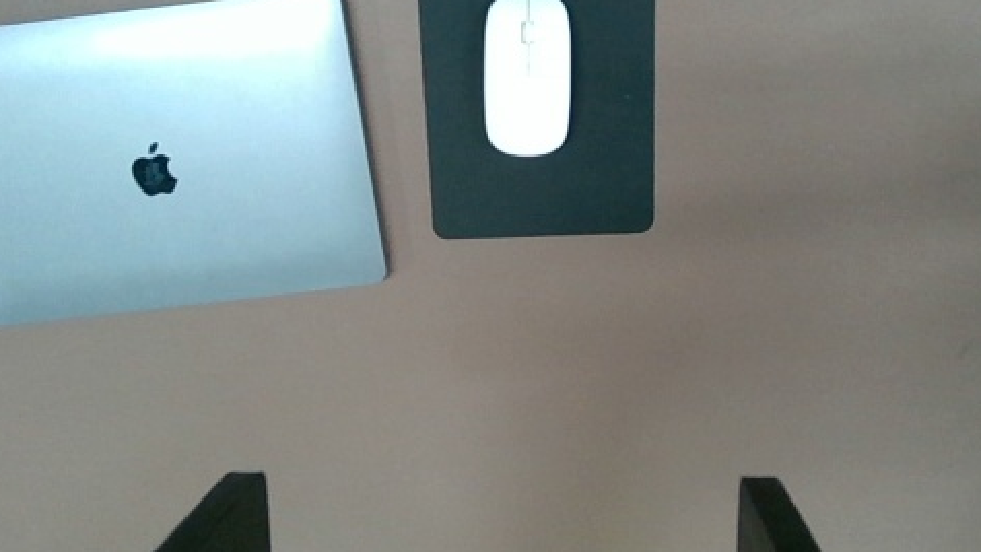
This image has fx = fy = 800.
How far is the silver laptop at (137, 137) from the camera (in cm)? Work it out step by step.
Real size ≈ 21.2 cm
Edges: (123, 13), (157, 308)
Size in the image = √((157 - 123)² + (308 - 13)²) = 297 px
Depth = focal length × real size / size in the image = 800 × 21.2 / 297 = 57.1 cm
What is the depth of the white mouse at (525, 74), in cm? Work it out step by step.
Real size ≈ 5.7 cm
Edges: (485, 74), (569, 74)
Size in the image = 569 - 485 = 84 px
Depth = focal length × real size / size in the image = 800 × 5.7 / 84 = 54.3 cm
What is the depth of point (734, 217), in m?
0.602
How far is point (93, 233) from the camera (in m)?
0.572
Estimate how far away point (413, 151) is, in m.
0.576
